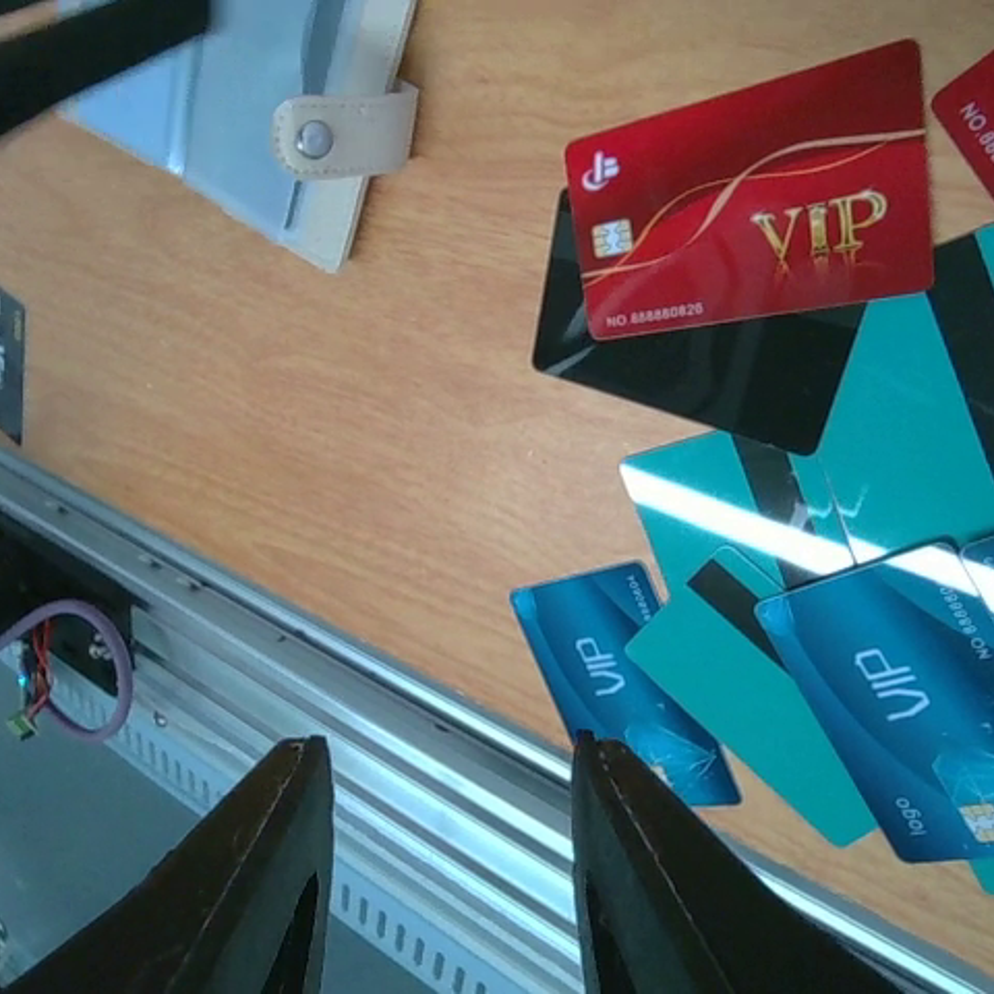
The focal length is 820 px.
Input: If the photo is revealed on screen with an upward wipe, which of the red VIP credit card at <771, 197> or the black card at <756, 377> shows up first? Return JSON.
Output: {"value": "the black card"}
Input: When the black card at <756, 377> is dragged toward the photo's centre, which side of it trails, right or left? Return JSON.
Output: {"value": "right"}
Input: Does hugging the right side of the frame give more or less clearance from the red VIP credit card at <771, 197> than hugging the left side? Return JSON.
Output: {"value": "less"}
